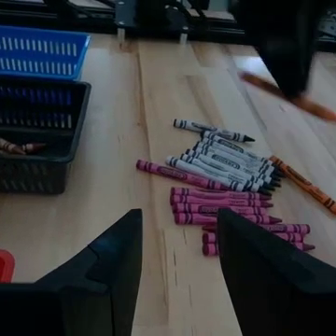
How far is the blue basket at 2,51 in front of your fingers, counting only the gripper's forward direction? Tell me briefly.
Close to 299 millimeters.

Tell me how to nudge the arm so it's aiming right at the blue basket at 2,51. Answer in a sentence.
The move is 192 millimeters to the left and 61 millimeters up.

